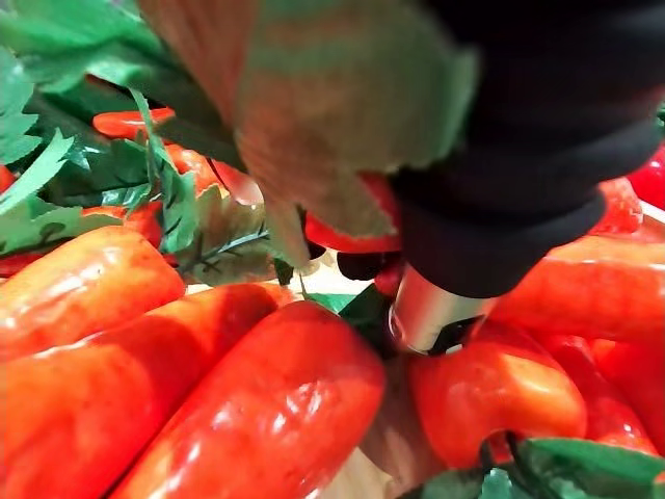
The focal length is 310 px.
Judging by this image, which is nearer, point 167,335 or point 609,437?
point 167,335

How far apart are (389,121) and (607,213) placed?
0.360 feet

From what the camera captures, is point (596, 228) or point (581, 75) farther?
point (596, 228)

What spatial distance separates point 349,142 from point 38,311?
0.07m

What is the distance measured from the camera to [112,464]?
75mm

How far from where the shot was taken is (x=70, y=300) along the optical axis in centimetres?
6.6

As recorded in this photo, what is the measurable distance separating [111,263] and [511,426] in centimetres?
11.4

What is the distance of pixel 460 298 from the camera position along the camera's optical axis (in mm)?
63

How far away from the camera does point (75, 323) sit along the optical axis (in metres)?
0.06

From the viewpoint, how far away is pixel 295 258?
0.346ft

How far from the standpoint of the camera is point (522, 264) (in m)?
0.06

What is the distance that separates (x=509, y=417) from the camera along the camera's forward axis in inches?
3.09

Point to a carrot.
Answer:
[272, 400]

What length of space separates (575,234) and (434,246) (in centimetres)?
2.9

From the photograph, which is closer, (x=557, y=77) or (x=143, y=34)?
(x=557, y=77)

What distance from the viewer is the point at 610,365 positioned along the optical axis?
115 mm

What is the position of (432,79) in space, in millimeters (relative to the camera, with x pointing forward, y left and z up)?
(35, -10, 20)

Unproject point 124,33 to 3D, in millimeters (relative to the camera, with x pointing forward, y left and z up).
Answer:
(62, 43, 45)
